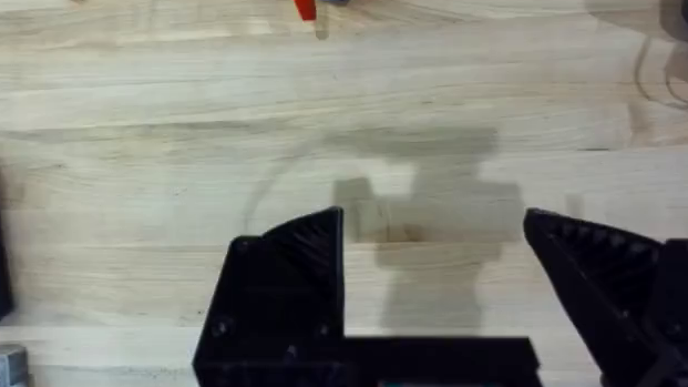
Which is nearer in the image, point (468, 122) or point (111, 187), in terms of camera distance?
point (468, 122)

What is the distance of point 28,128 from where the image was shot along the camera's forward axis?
0.472 metres

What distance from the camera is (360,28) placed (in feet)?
1.432

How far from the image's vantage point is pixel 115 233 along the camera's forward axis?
0.461 meters

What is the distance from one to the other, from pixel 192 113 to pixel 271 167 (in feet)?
0.361

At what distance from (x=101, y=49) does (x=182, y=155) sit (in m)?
0.157

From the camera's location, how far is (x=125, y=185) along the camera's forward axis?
0.460 meters

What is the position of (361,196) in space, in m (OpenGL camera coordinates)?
(0.019, -0.004, -0.435)

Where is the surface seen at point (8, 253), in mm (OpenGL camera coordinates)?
(-395, -70, -474)

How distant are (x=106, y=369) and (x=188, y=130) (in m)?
0.291

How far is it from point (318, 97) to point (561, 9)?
266 mm

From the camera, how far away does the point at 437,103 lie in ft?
1.406

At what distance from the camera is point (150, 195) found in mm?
457

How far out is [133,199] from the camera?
459 mm

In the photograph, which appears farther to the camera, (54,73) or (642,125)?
(54,73)

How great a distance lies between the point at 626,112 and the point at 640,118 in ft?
0.049

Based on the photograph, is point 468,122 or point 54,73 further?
point 54,73

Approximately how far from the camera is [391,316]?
43.2cm

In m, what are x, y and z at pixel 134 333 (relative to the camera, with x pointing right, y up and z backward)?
(-0.239, -0.159, -0.460)

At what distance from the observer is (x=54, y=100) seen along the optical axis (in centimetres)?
46.9

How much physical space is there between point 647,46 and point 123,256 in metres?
0.603
